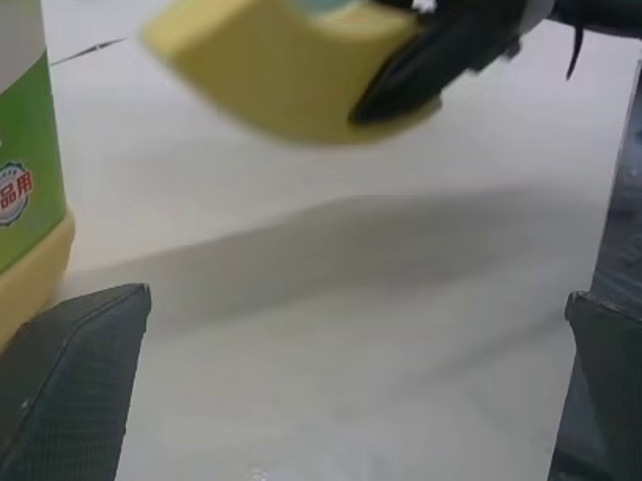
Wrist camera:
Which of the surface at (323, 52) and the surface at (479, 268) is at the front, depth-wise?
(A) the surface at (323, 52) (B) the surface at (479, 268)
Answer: (A)
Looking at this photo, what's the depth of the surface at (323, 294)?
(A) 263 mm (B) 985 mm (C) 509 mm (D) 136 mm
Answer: (A)
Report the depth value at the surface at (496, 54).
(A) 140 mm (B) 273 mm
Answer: (B)
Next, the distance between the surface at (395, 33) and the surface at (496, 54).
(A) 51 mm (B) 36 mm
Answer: (A)
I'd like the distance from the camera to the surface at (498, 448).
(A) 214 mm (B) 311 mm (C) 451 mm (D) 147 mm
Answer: (A)
